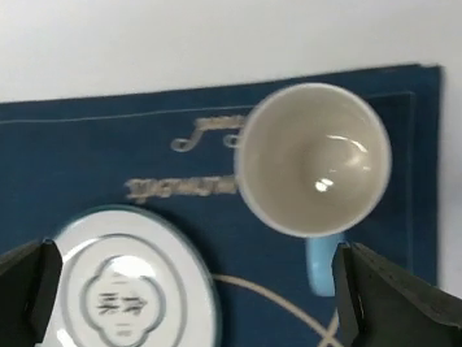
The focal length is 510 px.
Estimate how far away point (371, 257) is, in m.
0.128
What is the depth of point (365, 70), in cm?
36.0
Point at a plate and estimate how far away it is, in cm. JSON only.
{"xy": [131, 329], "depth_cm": 42.4}
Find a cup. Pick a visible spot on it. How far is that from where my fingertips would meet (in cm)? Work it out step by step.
Where the fingertips would meet: pixel (193, 254), depth ≈ 14.9 cm
Cup: pixel (313, 160), depth ≈ 36.5 cm
Forward = object depth - fingertip depth = 36.5 - 14.9 = 21.6 cm
Right of the fingertips ≈ 7.7 cm
Down from the fingertips ≈ -3.9 cm
Straight-line distance = √(forward² + right² + down²) = √(21.6² + 7.7² + (-3.9)²) = 23.3 cm
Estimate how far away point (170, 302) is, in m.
0.411
